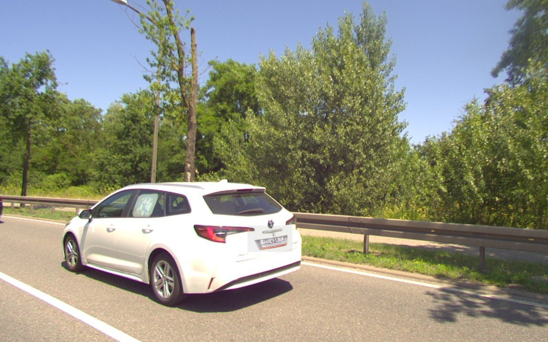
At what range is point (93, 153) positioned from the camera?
142ft

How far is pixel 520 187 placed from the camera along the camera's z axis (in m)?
11.6

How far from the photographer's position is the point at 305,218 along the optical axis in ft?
13.7

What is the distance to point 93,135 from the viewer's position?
46.4 metres

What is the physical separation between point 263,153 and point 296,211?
12634 millimetres

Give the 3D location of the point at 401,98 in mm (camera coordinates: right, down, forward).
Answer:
(4739, -2600, 14283)

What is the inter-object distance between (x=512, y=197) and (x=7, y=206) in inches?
633

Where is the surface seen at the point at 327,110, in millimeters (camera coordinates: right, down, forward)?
(1979, -2160, 14047)

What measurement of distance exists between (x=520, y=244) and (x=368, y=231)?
2.23m

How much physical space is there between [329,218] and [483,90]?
47.2 feet

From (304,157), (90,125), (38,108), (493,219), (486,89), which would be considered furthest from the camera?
(90,125)

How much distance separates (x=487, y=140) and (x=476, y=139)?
0.35 metres

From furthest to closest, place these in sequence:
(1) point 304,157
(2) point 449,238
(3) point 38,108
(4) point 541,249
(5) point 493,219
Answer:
(3) point 38,108, (1) point 304,157, (5) point 493,219, (2) point 449,238, (4) point 541,249

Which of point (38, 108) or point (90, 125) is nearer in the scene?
point (38, 108)

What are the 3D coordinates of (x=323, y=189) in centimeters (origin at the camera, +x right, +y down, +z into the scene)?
(183, 66, 1408)

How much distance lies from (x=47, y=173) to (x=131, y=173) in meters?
13.9

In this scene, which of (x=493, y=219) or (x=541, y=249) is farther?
(x=493, y=219)

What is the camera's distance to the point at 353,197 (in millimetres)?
13196

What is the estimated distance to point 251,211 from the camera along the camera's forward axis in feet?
13.1

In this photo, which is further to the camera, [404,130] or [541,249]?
[404,130]

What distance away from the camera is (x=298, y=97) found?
580 inches

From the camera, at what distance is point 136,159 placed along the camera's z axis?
34.0 meters

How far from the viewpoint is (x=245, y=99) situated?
2641cm
